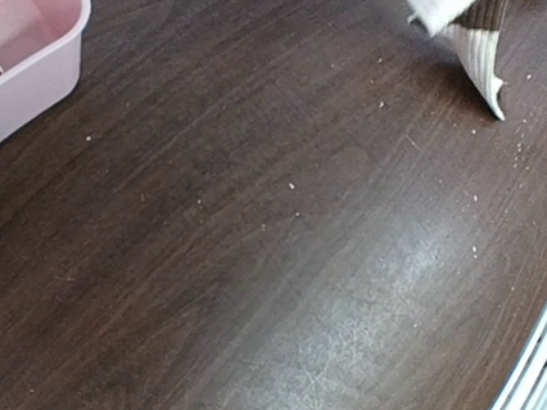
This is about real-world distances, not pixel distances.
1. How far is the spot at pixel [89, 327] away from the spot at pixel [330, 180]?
209 mm
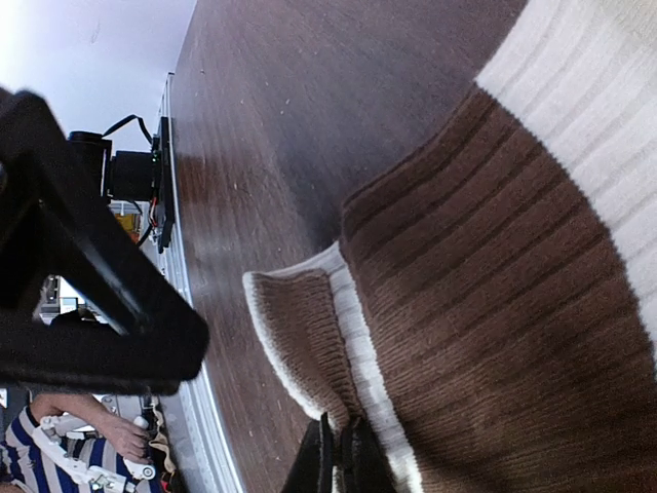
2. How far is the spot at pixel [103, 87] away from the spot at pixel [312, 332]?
605 mm
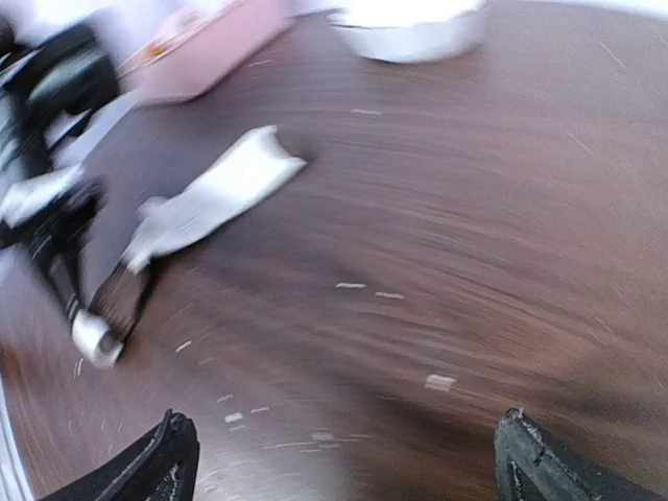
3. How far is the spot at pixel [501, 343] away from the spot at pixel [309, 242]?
117 mm
